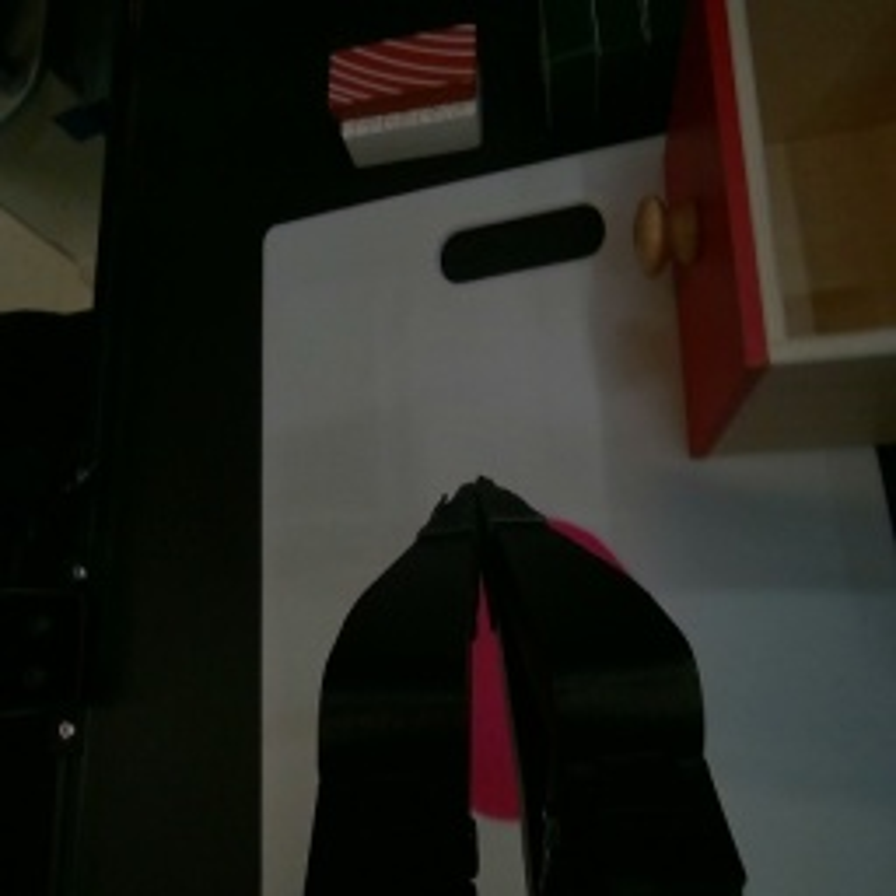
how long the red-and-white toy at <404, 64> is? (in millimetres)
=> Approx. 71 mm.
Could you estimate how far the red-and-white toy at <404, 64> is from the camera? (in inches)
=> Approx. 10.0 in.
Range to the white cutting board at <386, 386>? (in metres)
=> Approx. 0.259 m.
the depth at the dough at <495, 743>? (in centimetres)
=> Approx. 21.8 cm.
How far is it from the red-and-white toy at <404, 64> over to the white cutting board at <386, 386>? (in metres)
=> Approx. 0.113 m.
